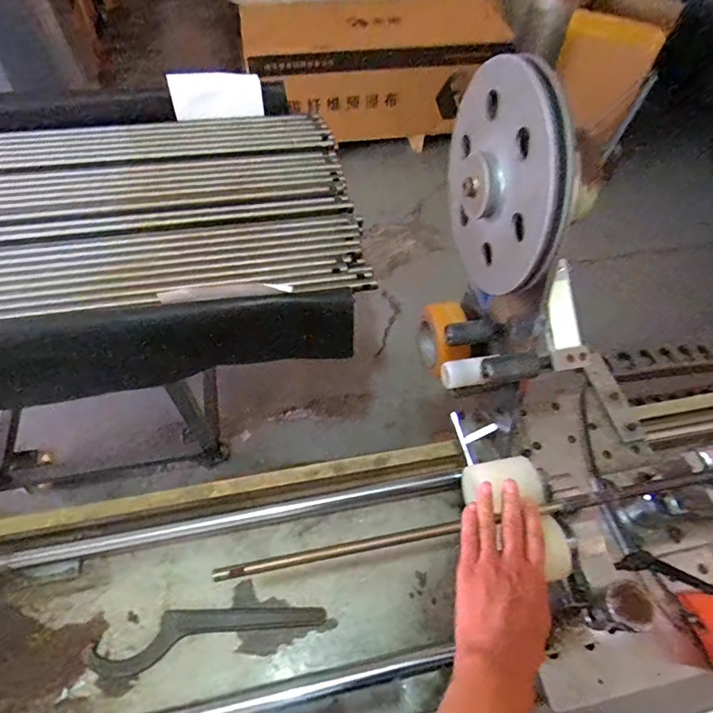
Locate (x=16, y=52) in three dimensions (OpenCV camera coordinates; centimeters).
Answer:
(-142.9, -127.5, 197.3)

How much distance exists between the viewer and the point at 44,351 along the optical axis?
863 mm

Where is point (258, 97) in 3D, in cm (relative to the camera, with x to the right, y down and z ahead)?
(-24.4, -64.6, 117.1)

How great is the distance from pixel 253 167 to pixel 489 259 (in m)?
0.826

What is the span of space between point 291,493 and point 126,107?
2351 millimetres

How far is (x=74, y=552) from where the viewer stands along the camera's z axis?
704 mm

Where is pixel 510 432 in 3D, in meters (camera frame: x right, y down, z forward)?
(0.236, 0.117, 0.722)

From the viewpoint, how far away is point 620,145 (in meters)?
0.418

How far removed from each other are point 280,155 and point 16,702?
1141 mm

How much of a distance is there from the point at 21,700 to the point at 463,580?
61.1cm

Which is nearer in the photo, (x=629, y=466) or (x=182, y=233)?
(x=629, y=466)

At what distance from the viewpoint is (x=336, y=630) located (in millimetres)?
677

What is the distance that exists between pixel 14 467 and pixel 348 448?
1022 mm

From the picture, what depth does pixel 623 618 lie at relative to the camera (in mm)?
462

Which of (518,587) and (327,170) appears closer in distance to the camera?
(518,587)

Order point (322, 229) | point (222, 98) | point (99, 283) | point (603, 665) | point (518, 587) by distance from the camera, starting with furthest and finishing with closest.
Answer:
point (222, 98) > point (322, 229) > point (99, 283) > point (603, 665) > point (518, 587)

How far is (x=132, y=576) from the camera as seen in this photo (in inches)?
27.66

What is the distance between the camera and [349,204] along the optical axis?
101.2 centimetres

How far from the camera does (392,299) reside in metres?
2.084

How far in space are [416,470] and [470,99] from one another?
55.2cm

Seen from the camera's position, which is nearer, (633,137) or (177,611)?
(633,137)

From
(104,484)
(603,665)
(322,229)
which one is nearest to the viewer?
(603,665)

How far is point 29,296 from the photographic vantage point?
33.40 inches
